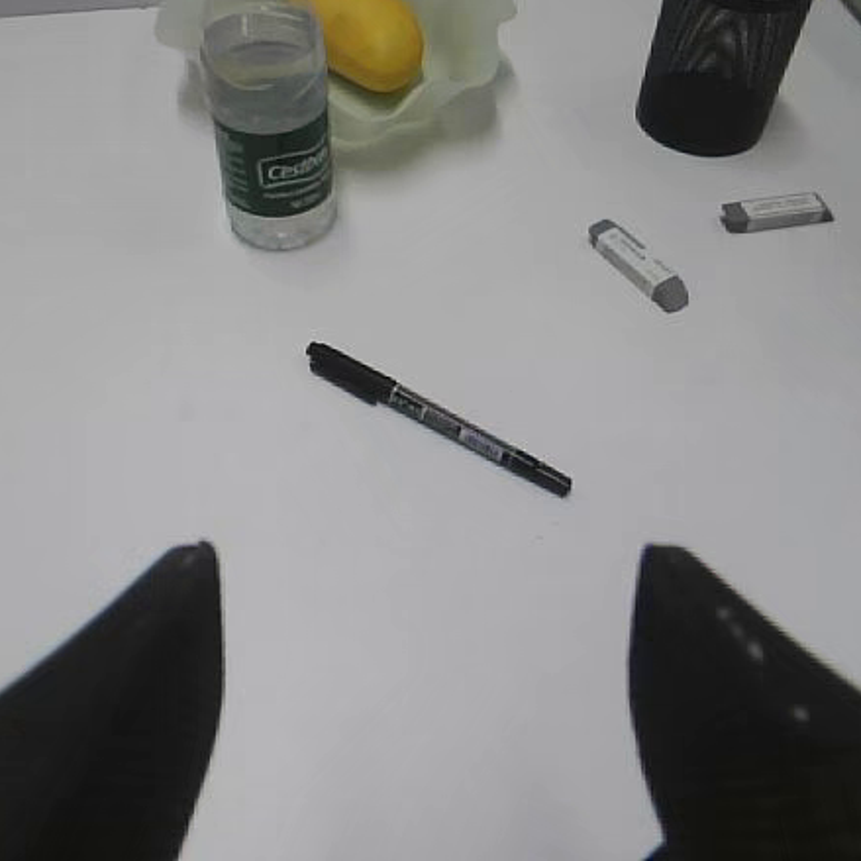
### Tell me the end-effector-frame translation to the bottle. In inches, please.
2.6 inches to the left, 1.5 inches up and 13.9 inches forward

